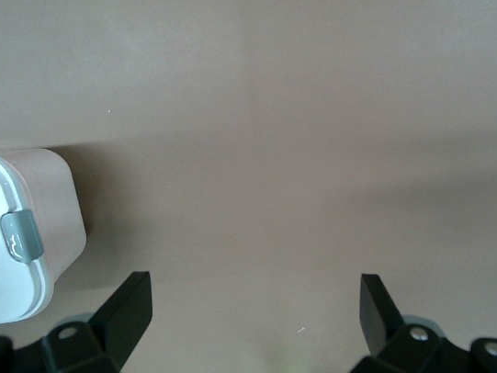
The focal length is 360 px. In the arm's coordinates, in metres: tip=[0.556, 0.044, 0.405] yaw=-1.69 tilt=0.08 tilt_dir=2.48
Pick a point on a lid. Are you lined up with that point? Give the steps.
Lid: at (18, 285)
Spot straight below the gripper: (284, 144)
Offset right in the image ≈ -0.334 m
Offset up in the image ≈ -0.152 m
Image right, in the arm's axes = (cos(yaw), sin(yaw)) = (cos(-1.69), sin(-1.69)) = (-0.119, -0.993)
Image up, in the arm's axes = (-sin(yaw), cos(yaw)) = (0.993, -0.119)
Move = offset right × image right + offset up × image up = -0.334 × (-0.119, -0.993) + (-0.152) × (0.993, -0.119) = (-0.111, 0.350) m
New position = tip + move = (0.556, 0.044) + (-0.111, 0.350) = (0.445, 0.394) m
Distance to move = √((-0.111)² + 0.350²) = 0.367 m
Lined up (within 0.02 m)? 0.367 ≥ 0.02, so no
